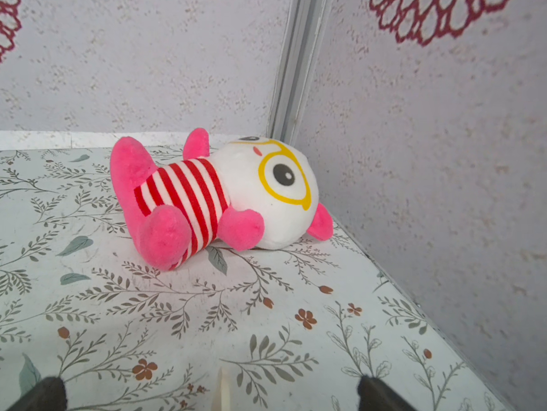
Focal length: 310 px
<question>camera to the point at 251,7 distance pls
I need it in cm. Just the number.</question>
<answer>45.3</answer>
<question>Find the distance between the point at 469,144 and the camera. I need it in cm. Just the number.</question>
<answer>32.0</answer>
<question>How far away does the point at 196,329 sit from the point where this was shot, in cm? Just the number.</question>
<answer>21.6</answer>
